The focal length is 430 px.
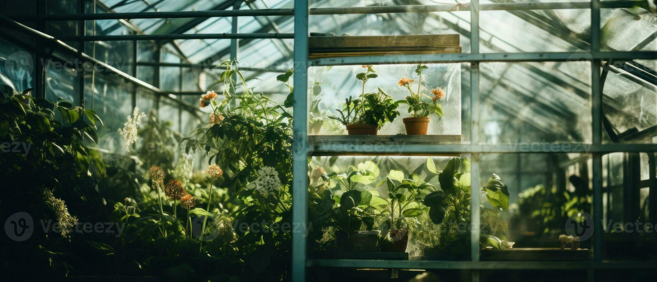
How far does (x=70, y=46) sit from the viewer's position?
4.39 meters

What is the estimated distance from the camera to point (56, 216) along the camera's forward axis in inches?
108

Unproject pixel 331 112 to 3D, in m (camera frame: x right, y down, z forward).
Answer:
(0.02, -0.17, 2.56)

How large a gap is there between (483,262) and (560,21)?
4.63 feet

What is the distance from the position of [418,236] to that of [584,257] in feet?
2.87

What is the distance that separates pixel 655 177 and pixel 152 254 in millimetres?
3263

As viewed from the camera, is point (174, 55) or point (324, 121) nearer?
point (324, 121)

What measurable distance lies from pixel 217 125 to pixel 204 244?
93cm

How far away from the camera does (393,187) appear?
8.46 feet

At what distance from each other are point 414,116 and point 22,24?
127 inches

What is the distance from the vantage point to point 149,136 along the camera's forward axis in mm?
6573

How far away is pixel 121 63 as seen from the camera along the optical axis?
18.5ft

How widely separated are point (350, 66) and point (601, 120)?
55.4 inches

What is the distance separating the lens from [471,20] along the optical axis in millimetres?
2430

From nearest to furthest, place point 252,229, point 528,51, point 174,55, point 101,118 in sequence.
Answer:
point 528,51, point 252,229, point 101,118, point 174,55

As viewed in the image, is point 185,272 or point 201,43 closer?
point 185,272

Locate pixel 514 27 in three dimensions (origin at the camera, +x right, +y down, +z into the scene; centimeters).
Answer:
(107, -65, 250)

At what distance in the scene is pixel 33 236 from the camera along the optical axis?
2.72 metres

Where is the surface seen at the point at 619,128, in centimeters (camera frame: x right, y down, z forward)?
(157, -7, 235)

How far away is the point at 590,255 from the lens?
232cm

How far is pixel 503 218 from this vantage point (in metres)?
2.44

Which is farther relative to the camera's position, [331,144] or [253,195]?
[253,195]

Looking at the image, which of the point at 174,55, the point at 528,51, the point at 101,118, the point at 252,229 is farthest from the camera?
the point at 174,55
